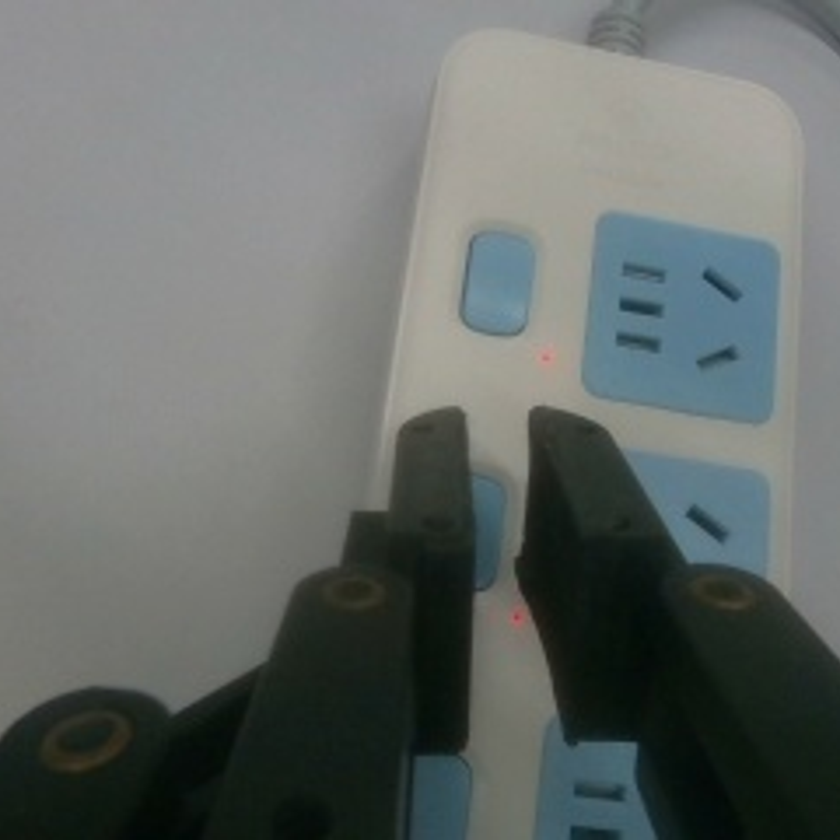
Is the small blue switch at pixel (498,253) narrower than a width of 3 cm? yes
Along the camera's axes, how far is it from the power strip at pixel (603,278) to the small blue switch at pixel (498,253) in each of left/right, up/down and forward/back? left 1.8 cm; up 0.4 cm; back 0.1 cm
